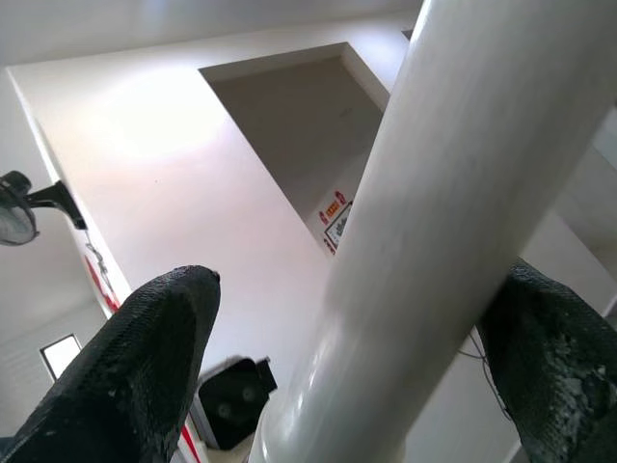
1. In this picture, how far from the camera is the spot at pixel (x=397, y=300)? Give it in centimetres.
6.8 centimetres, roughly.
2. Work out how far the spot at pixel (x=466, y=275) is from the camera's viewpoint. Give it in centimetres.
Approximately 6.6 centimetres.
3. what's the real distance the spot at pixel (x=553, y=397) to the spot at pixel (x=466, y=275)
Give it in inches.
That's roughly 0.9 inches.
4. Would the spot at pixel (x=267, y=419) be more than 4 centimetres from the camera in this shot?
yes
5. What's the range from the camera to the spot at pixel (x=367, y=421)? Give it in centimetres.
Estimated at 8.2 centimetres.
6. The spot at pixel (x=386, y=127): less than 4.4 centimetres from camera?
no
